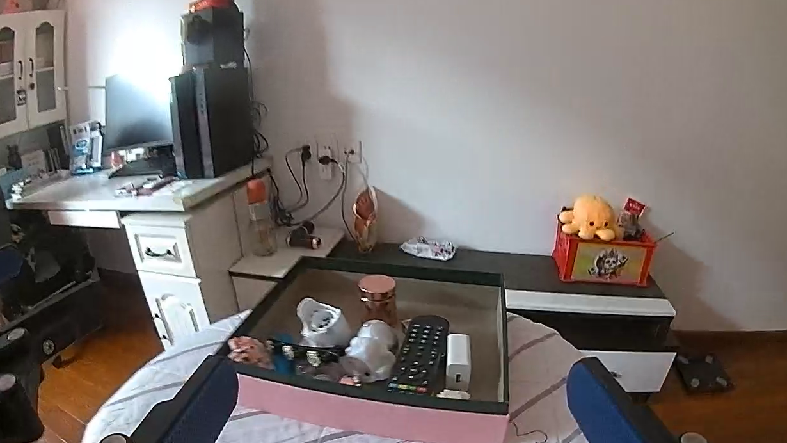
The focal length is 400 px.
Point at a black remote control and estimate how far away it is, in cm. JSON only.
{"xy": [415, 372], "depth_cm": 36.3}
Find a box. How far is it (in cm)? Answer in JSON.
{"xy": [604, 262], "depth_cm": 115.9}
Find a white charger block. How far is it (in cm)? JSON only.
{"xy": [458, 343], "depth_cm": 39.0}
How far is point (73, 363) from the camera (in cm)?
127.7
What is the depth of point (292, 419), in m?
0.34
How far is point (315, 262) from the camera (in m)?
0.54
